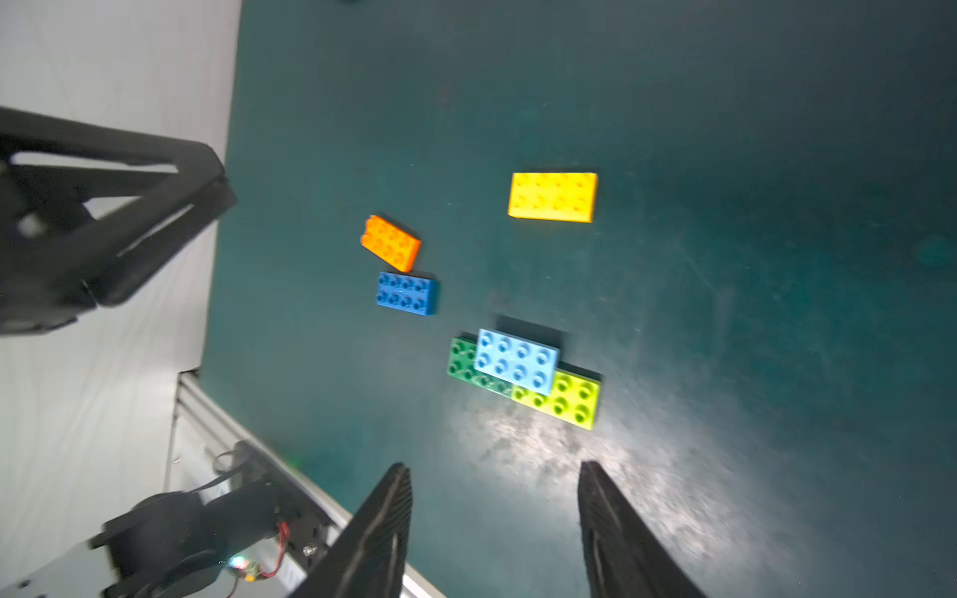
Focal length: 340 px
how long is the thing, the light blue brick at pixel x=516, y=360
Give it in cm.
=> 6.4
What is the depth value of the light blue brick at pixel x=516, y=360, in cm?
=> 26.0
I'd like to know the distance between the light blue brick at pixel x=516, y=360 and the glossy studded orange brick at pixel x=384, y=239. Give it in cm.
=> 17.9
